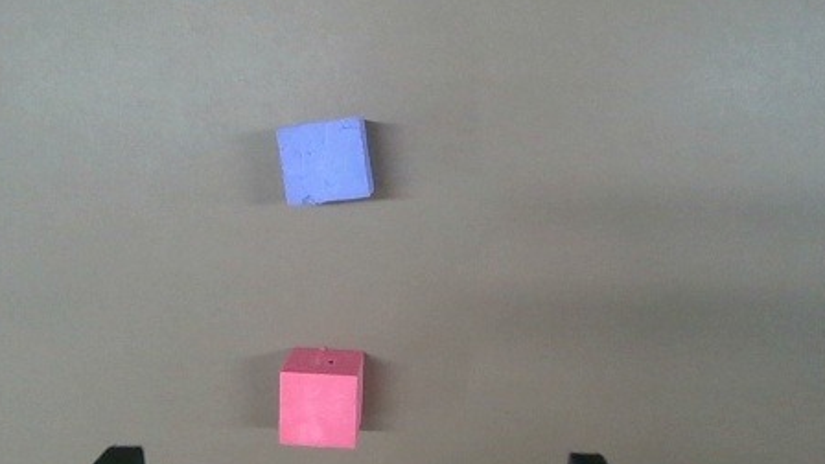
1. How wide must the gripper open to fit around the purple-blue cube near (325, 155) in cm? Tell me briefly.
I'd say 6.2 centimeters.
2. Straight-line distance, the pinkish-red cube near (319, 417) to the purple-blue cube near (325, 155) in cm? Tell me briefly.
About 20.1 centimeters, straight-line.
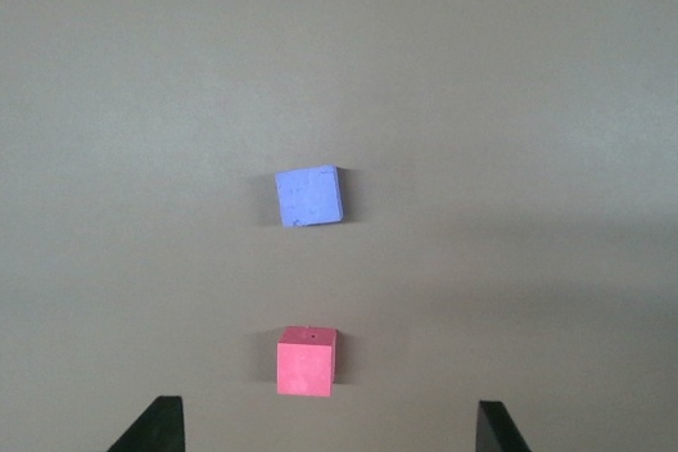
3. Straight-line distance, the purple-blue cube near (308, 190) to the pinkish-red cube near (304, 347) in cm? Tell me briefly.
About 17.0 centimeters, straight-line.
